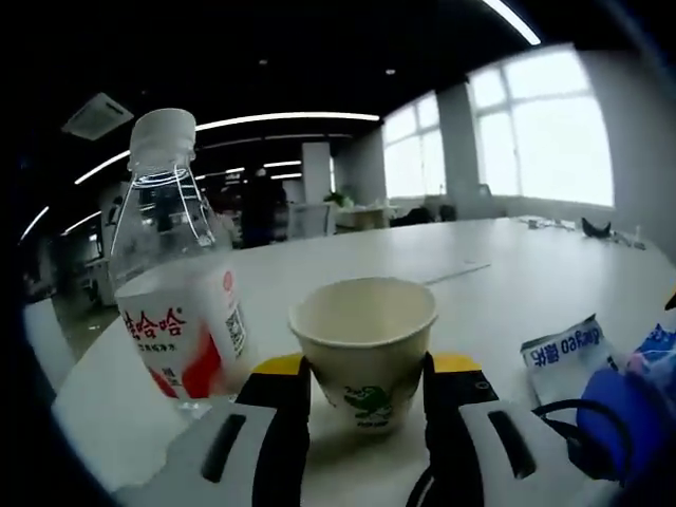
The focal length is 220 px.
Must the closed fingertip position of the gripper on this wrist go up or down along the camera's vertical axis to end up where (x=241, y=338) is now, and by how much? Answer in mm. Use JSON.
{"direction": "up", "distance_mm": 18}

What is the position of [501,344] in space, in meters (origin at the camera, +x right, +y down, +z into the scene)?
(0.130, 0.079, 0.165)

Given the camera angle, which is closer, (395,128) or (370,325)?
(370,325)

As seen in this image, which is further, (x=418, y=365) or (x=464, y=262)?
(x=464, y=262)

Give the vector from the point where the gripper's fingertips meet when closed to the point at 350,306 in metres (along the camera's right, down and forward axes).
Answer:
(-0.003, -0.022, 0.005)

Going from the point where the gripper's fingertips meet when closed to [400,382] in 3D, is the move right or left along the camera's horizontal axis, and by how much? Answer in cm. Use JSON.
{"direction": "right", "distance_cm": 2.1}

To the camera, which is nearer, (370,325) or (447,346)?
(370,325)

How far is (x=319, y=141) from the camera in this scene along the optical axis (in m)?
5.30

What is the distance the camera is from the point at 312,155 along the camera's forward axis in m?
5.32

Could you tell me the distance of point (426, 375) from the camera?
9.0cm

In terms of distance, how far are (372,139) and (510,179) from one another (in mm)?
3431

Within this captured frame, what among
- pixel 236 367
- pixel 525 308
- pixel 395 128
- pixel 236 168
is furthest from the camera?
pixel 236 168

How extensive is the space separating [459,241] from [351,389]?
23.80 inches

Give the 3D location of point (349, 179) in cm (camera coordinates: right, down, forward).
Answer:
(-29.9, -216.4, 580.4)

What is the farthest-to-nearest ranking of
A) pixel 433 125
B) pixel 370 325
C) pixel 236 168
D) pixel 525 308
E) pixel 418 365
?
pixel 236 168 → pixel 433 125 → pixel 525 308 → pixel 370 325 → pixel 418 365

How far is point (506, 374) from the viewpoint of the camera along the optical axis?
130 mm

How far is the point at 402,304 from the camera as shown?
122mm

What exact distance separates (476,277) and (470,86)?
318.5 cm

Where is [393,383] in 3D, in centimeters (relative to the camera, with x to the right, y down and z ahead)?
(1.4, 5.4, 8.6)

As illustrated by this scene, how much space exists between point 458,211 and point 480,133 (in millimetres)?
1840

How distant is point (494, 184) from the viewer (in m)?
2.23

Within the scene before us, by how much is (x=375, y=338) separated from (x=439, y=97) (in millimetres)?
3695

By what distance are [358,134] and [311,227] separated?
4.26 metres

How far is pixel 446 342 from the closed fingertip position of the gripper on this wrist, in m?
0.11

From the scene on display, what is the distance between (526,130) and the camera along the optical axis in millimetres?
1624

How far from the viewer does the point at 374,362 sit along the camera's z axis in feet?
0.26

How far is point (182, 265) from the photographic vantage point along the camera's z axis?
0.06 metres
